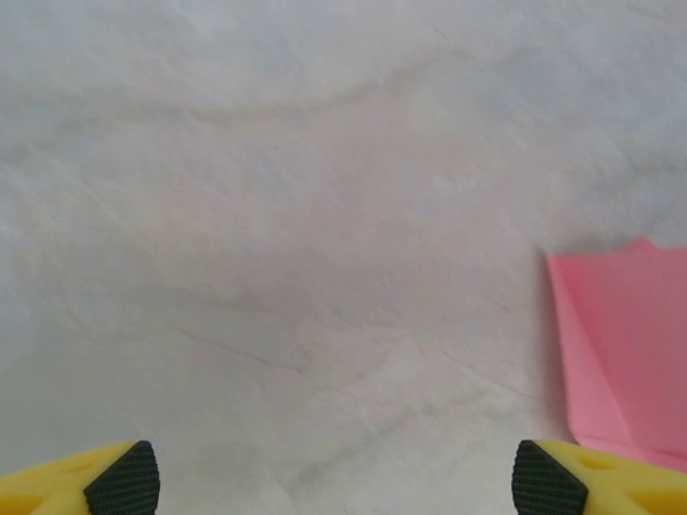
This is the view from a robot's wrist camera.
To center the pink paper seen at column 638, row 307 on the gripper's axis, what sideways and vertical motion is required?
153 mm right, 38 mm down

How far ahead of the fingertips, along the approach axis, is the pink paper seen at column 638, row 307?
about 136 mm

